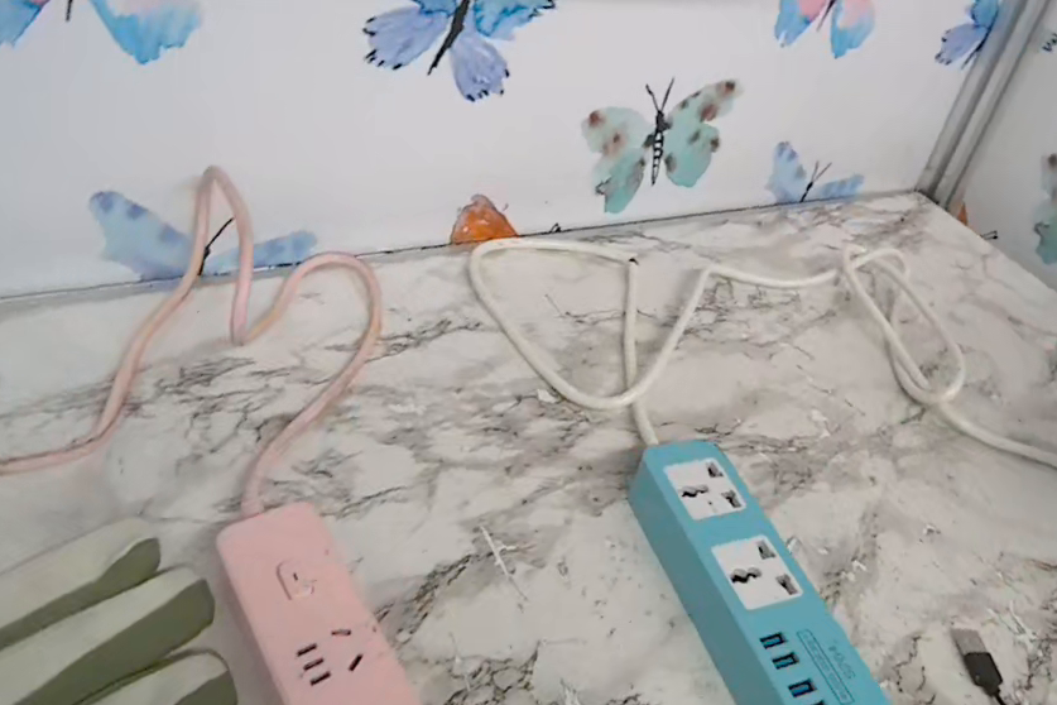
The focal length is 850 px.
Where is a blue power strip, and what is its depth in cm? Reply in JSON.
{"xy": [810, 699], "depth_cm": 35.4}
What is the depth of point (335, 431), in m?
0.45
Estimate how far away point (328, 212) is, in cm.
58.1
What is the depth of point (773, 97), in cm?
73.0
